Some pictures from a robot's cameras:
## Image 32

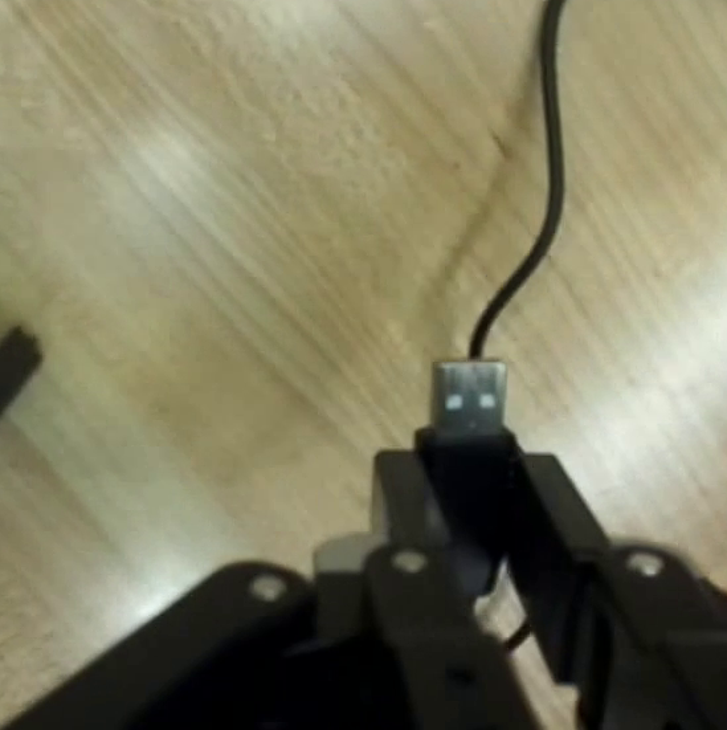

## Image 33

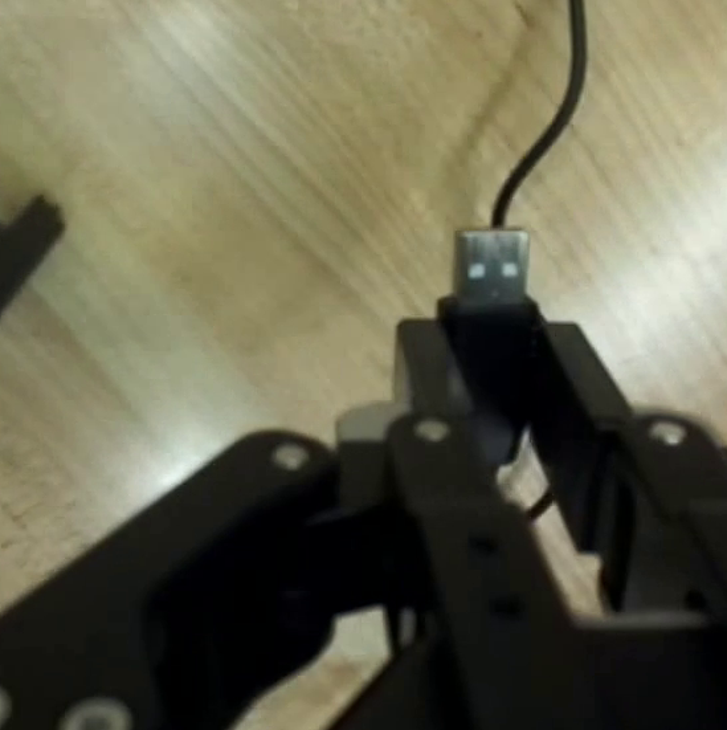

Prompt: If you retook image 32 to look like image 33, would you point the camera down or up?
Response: Down.

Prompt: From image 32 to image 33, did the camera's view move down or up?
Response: Down.

